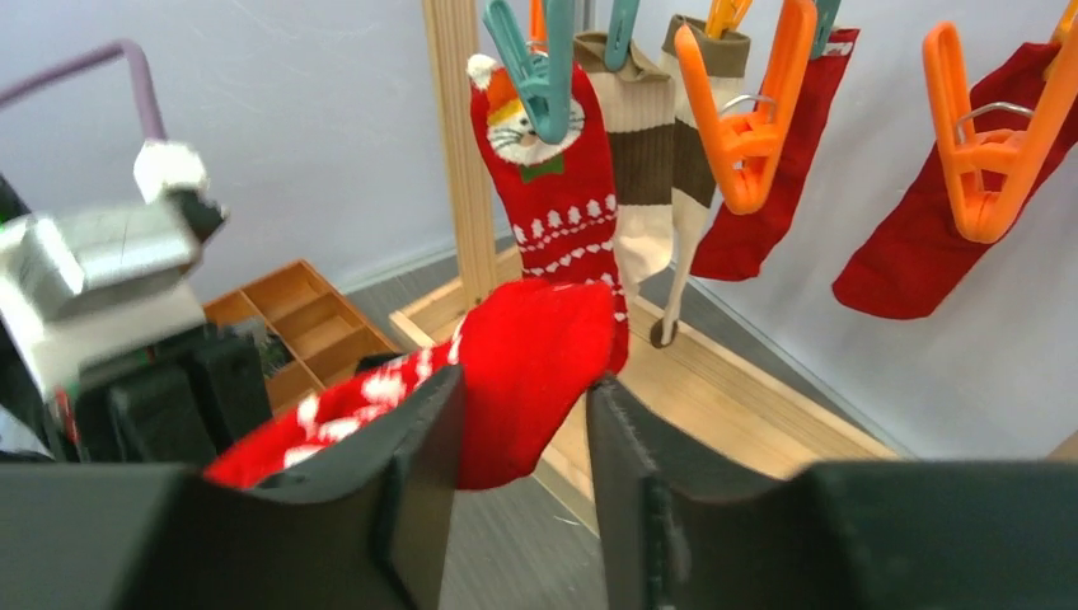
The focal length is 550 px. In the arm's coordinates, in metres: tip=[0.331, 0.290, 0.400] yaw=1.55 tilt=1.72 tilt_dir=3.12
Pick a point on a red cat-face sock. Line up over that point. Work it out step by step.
Red cat-face sock: pixel (529, 343)
Where the gripper would land: (521, 378)
Error right in the picture ≈ 0.002 m
Error up in the picture ≈ -0.002 m
Picture right, in the arm's axes = (cos(yaw), sin(yaw)) = (cos(1.55), sin(1.55)) = (0.021, 1.000)
Picture up, in the arm's axes = (-sin(yaw), cos(yaw)) = (-1.000, 0.021)
Move = error right × picture right + error up × picture up = 0.002 × (0.021, 1.000) + (-0.002) × (-1.000, 0.021) = (0.002, 0.002) m
Goal = tip + move = (0.331, 0.290) + (0.002, 0.002) = (0.333, 0.292) m
Distance to move = √(0.002² + 0.002²) = 0.003 m
Lined up to begin with (within 0.02 m)? 0.003 < 0.02, so yes
